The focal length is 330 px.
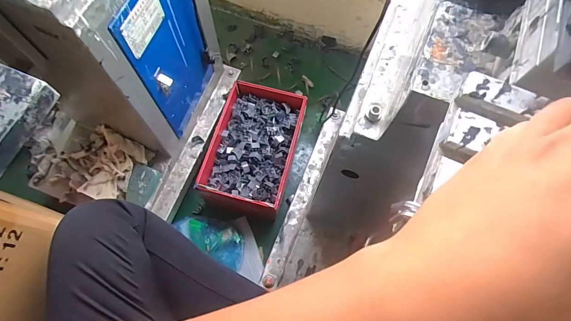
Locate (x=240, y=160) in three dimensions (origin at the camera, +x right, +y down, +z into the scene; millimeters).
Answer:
(-137, 2, 1007)

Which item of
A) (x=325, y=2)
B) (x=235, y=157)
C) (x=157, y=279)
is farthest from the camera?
(x=325, y=2)

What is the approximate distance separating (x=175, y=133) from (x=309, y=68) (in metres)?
0.553

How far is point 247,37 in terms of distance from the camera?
1298 mm

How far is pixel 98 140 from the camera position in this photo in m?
0.919

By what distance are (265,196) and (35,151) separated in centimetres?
73.3

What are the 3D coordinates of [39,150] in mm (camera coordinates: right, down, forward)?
(-762, -31, 1015)

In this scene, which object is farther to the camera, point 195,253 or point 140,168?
point 140,168

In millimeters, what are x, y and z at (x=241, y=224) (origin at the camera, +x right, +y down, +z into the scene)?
(-141, 205, 1063)

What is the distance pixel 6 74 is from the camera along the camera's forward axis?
0.418 m

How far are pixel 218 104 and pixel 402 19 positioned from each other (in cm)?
71.4

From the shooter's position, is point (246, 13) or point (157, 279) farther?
point (246, 13)

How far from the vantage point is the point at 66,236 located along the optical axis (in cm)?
41.6

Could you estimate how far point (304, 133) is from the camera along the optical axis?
115.1 centimetres

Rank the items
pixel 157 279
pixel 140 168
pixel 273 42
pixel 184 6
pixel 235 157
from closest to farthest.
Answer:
pixel 157 279
pixel 184 6
pixel 140 168
pixel 235 157
pixel 273 42

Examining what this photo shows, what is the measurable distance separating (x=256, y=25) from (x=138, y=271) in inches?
43.88

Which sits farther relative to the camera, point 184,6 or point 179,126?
point 179,126

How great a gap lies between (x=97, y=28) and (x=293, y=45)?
2.760 ft

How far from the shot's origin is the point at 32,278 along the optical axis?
46.9cm

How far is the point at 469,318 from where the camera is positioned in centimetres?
12.1

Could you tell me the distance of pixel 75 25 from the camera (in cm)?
50.5

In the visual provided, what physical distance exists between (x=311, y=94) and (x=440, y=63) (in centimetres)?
90.1

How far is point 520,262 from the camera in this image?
122 mm
